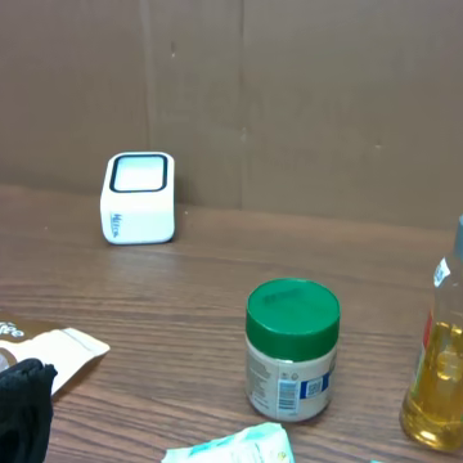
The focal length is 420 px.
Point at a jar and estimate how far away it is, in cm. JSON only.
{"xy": [293, 309], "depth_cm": 28.4}
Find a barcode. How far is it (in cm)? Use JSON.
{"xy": [288, 386], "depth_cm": 28.0}
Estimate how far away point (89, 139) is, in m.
0.666
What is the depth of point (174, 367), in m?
0.347
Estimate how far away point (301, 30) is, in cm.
53.3
